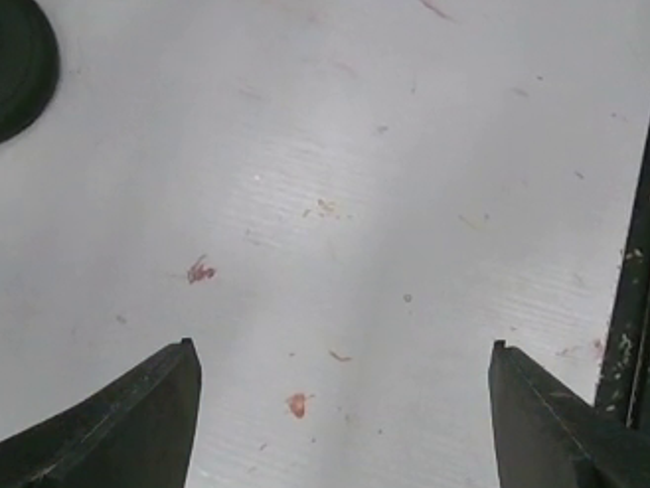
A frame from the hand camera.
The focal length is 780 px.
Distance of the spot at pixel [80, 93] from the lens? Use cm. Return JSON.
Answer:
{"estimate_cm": 47.8}
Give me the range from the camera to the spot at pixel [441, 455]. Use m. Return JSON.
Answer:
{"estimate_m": 0.411}
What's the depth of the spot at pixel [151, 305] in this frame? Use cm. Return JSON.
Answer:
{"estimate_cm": 43.4}
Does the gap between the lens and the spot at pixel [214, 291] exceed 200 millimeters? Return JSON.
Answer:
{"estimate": true}
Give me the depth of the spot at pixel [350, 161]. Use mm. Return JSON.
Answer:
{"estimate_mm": 469}
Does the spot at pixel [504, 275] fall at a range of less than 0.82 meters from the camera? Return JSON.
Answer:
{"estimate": true}
